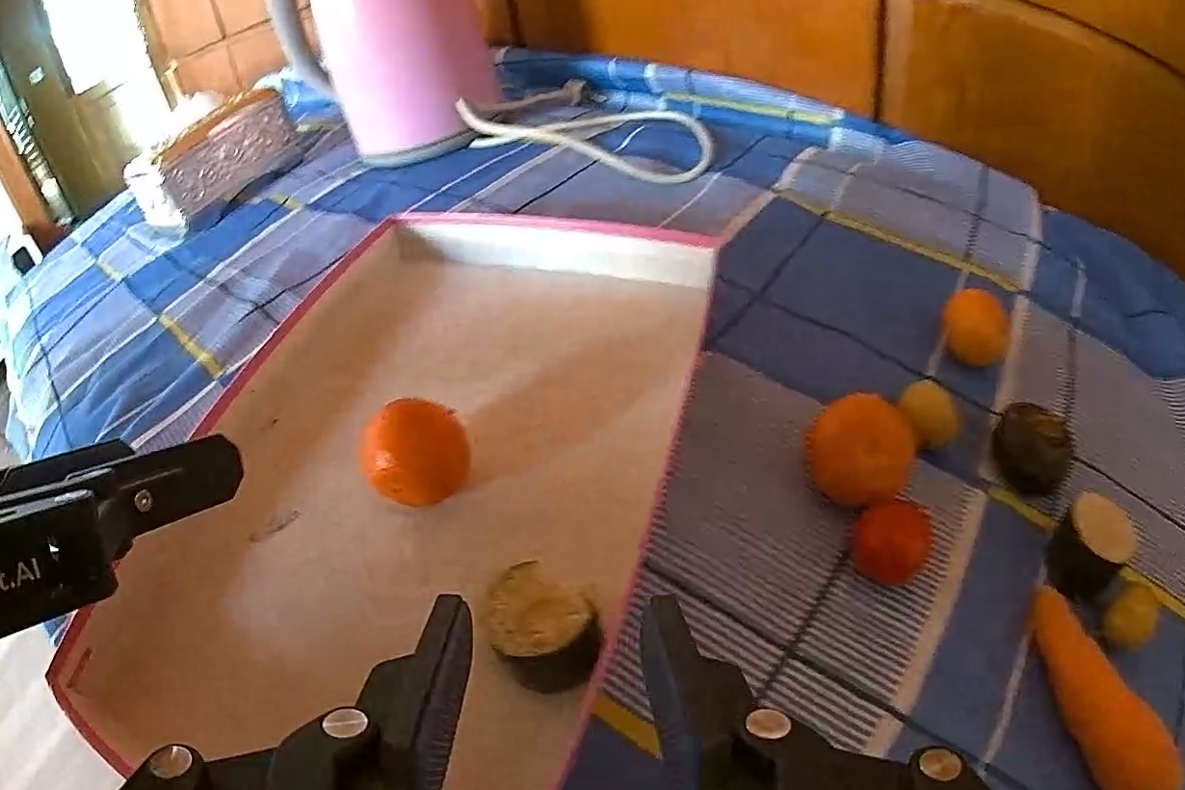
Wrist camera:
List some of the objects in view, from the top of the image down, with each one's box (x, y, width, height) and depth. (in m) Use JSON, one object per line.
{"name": "tissue box", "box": [124, 89, 179, 143], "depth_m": 0.458}
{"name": "orange fruit", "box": [942, 288, 67, 79], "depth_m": 0.224}
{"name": "small yellow fruit", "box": [897, 380, 64, 68], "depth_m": 0.206}
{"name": "orange fruit", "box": [805, 393, 112, 113], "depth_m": 0.184}
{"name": "orange fruit", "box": [359, 398, 111, 109], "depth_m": 0.196}
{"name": "dark round vegetable", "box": [992, 402, 81, 94], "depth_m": 0.184}
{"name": "orange fruit", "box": [851, 500, 81, 85], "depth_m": 0.170}
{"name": "cut eggplant piece", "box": [481, 560, 122, 133], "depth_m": 0.158}

